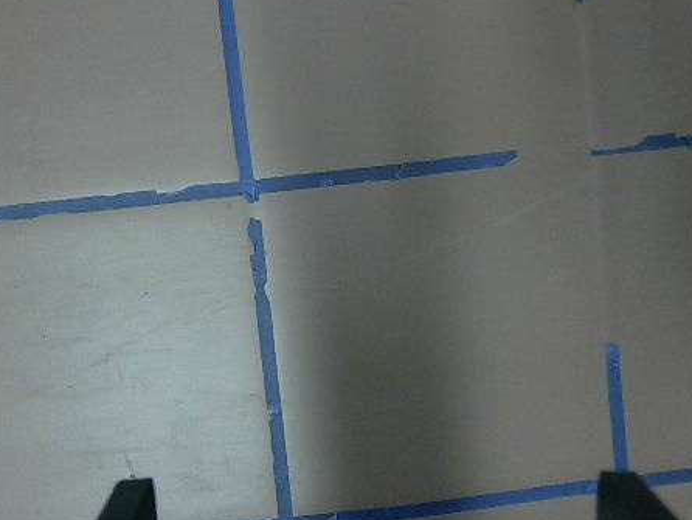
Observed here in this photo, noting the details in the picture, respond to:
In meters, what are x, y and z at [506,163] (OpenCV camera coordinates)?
(0.110, -0.066, 0.497)

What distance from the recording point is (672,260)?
20.17 inches

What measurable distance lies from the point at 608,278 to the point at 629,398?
0.087m

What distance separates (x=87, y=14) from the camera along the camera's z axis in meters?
0.465

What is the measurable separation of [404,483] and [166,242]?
0.237 m

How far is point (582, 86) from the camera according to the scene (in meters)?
0.494

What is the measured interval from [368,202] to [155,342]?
0.574 feet

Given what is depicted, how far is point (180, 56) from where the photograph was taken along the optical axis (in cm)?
47.3

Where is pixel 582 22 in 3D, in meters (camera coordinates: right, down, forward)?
(0.161, -0.161, 0.490)

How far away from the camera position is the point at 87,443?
49.7 cm

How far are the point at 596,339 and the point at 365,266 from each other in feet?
0.560

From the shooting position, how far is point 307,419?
50.6 centimetres

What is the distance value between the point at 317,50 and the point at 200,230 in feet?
0.476

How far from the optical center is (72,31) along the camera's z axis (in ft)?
1.528

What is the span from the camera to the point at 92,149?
1.560 ft

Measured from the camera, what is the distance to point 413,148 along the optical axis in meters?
0.491

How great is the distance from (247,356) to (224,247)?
0.077 metres

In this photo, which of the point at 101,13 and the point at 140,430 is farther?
the point at 140,430

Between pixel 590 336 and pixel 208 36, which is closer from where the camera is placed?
pixel 208 36

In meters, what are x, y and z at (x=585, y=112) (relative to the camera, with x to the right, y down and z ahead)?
(0.164, -0.101, 0.497)
